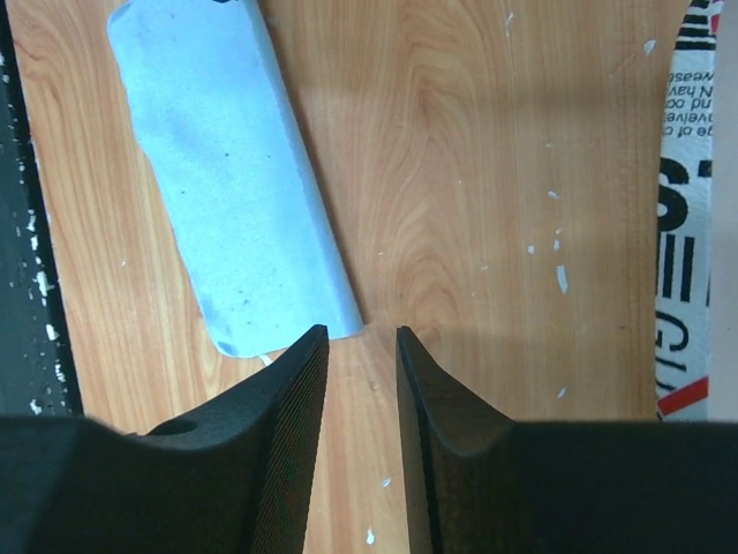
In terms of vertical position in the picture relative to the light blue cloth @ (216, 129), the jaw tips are further down.
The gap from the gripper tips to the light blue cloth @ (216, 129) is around 10 cm.
